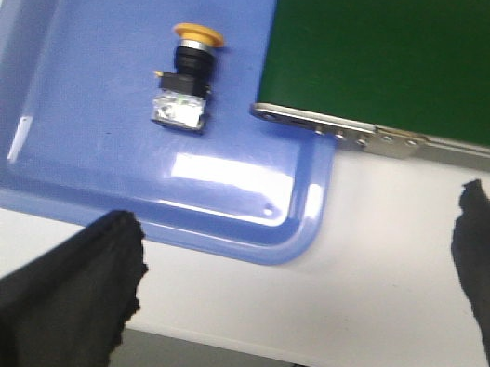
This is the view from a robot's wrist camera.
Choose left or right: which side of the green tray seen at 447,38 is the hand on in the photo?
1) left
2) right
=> 1)
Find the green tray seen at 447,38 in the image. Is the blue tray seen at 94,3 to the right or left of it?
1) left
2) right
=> 1)
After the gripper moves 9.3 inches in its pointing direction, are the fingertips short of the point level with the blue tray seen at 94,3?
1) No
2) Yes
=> 2)
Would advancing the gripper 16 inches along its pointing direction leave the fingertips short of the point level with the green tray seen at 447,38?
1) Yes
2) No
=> 2)
